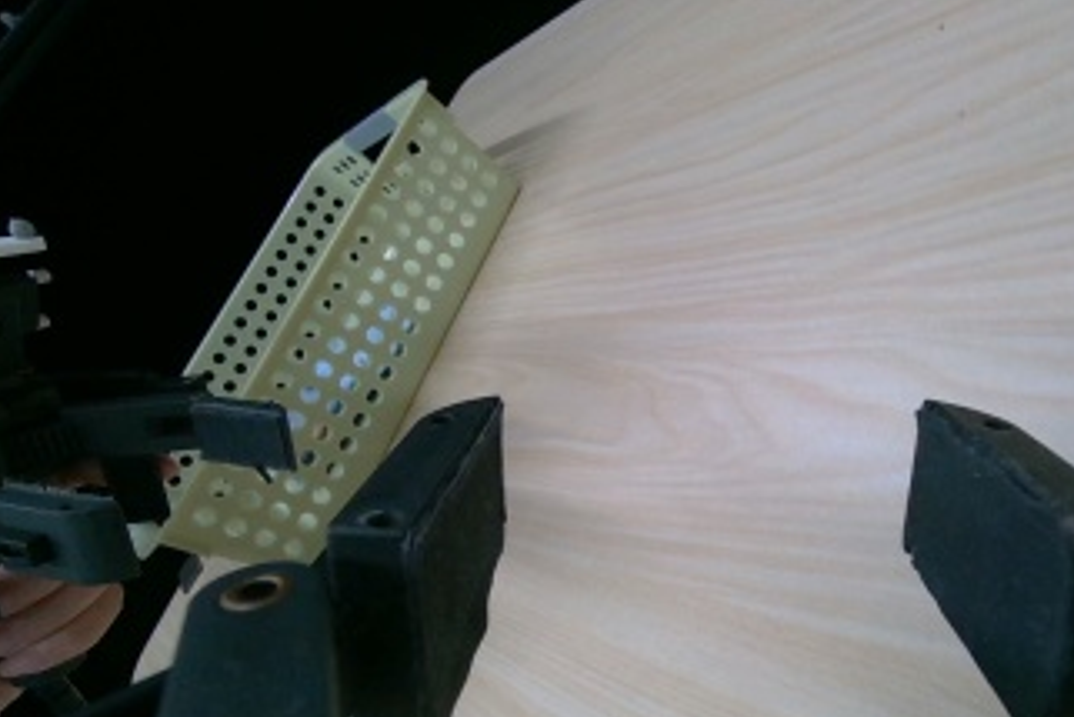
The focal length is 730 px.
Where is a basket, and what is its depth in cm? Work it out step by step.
Location: (321, 345)
Endpoints: (201, 554), (455, 131)
Apparent span = √((455 - 201)² + (554 - 131)²) = 493 px
Real span ≈ 26.7 cm
Distance from the camera = focal length · real span / apparent span = 730 · 26.7 / 493 = 39.5 cm
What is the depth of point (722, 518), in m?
0.22
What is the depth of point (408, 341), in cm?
41.5
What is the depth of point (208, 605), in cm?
6.2
